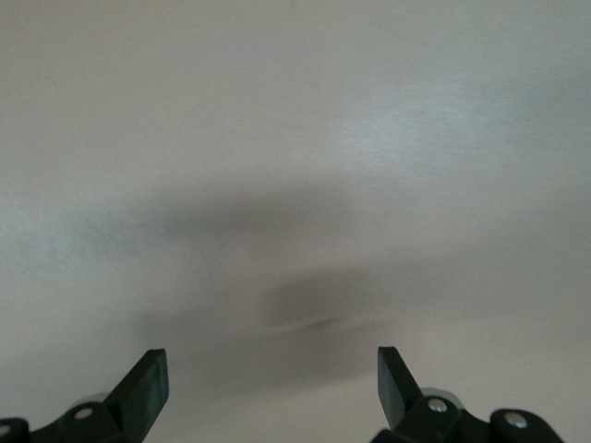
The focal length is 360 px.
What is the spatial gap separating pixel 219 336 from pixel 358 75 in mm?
159

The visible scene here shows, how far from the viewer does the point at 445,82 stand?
7.05 inches

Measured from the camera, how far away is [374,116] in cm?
18.2

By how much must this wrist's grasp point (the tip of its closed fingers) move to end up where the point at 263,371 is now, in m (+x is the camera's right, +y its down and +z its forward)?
(-0.008, 0.024, 0.037)

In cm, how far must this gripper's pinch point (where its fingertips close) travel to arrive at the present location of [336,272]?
5.4

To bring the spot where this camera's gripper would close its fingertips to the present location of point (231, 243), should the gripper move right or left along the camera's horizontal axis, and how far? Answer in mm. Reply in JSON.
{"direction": "left", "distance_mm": 25}

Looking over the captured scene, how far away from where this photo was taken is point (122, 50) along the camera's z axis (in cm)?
18.4

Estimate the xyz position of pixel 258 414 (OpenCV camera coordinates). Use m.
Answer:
(-0.023, 0.111, 0.204)

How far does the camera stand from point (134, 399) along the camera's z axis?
118mm

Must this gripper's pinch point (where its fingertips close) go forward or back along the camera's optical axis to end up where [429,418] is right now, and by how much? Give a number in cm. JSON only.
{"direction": "back", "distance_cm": 6.6}

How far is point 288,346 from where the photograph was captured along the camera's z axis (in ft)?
0.652

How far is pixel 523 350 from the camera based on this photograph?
19.3cm

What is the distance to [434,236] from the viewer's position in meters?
0.188

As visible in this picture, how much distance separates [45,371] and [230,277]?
126 millimetres

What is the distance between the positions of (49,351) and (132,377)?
122 millimetres

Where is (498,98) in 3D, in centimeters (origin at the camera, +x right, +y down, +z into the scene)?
(10.1, -6.3, 17.9)

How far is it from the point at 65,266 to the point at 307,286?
0.449 feet

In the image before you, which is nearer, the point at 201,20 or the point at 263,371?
the point at 201,20

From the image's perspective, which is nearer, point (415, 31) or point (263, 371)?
point (415, 31)

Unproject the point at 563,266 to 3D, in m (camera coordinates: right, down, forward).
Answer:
(0.141, 0.023, 0.187)

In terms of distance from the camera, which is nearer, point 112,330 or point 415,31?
point 415,31

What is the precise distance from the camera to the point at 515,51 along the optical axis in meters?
0.176

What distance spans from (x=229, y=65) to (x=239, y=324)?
138 millimetres

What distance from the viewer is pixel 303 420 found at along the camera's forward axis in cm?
20.4

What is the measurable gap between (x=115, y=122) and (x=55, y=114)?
0.109 ft
